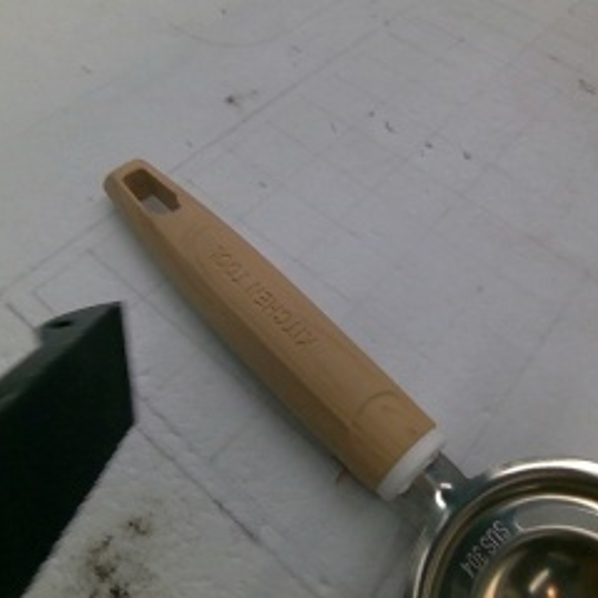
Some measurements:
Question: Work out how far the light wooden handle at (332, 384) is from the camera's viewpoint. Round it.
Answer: Depth: 12cm.

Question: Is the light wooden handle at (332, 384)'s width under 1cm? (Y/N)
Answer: N

